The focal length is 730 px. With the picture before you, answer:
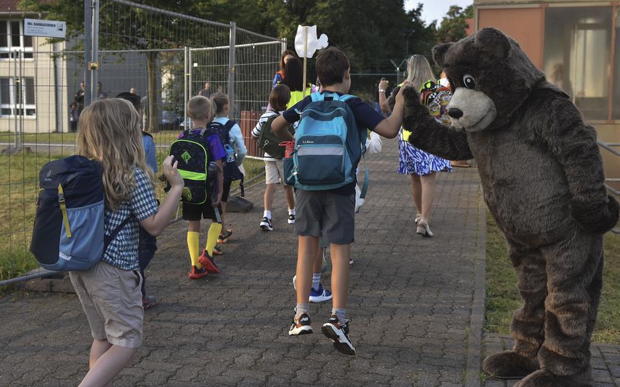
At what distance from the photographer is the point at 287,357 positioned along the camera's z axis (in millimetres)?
4762

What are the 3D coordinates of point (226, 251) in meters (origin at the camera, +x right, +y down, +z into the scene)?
(-0.90, 0.63, 7.80)

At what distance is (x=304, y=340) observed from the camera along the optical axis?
5.10 meters

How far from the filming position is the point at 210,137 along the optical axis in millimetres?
6496

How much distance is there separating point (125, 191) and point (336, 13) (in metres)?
46.6

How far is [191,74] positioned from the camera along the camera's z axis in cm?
1153

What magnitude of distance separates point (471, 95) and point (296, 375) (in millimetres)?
1990

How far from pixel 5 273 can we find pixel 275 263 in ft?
8.22

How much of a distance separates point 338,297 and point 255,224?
4.49m

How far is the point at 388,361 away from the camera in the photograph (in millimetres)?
4703

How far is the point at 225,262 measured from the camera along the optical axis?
7336 millimetres

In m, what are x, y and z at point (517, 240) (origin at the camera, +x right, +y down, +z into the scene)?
(1.23, 0.28, 4.29)

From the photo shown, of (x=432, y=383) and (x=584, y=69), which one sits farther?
(x=584, y=69)

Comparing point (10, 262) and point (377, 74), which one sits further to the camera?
point (377, 74)

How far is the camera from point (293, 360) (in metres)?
4.71

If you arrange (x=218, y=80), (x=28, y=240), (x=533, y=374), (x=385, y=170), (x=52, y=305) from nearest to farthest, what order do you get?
(x=533, y=374), (x=52, y=305), (x=28, y=240), (x=218, y=80), (x=385, y=170)

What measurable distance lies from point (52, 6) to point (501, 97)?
1998 cm

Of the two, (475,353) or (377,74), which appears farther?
(377,74)

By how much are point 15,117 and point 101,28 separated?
1408mm

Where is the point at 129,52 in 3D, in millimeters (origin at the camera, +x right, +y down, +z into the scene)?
(-2219, -1732, 8945)

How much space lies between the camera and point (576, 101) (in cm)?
1268

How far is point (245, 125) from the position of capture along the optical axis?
13.5 m

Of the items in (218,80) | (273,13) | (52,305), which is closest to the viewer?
(52,305)
